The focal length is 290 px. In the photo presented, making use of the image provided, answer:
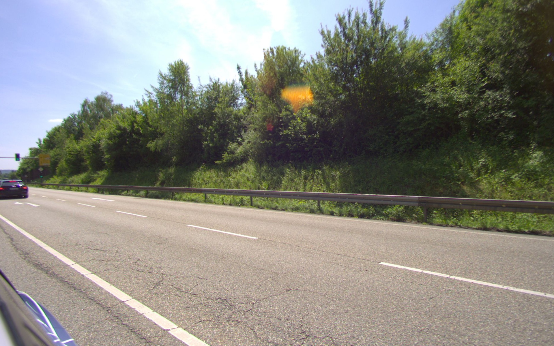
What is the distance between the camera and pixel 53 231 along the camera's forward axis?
798 cm

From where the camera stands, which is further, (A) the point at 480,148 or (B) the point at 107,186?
(B) the point at 107,186

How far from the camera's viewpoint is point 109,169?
36063mm

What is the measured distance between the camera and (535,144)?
32.1ft

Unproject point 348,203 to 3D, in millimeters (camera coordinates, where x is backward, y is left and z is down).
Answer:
(-11897, -3119, 1274)

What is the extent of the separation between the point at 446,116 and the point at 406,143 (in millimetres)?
1913

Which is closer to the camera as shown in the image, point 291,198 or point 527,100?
point 527,100

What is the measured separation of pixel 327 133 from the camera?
1593cm

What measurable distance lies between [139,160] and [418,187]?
2926cm

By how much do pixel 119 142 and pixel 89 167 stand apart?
21.7m

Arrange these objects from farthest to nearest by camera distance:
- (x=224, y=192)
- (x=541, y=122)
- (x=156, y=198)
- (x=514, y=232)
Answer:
1. (x=156, y=198)
2. (x=224, y=192)
3. (x=541, y=122)
4. (x=514, y=232)

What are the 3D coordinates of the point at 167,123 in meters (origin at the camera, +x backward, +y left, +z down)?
(-24.30, 8.92, -3.96)

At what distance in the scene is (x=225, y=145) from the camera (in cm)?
2191

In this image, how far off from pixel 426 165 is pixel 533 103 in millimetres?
3893

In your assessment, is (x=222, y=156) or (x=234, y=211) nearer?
(x=234, y=211)

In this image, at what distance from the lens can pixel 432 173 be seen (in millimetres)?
11240

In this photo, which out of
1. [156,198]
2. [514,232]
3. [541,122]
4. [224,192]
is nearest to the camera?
[514,232]

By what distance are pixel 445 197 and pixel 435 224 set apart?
40.8 inches

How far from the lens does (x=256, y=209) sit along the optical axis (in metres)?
12.7

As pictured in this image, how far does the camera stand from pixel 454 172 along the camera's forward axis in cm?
1071

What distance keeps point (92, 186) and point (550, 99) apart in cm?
3690

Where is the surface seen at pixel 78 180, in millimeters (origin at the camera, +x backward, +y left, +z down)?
(-43347, 29264, 1183)

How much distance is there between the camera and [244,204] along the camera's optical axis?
1456 centimetres
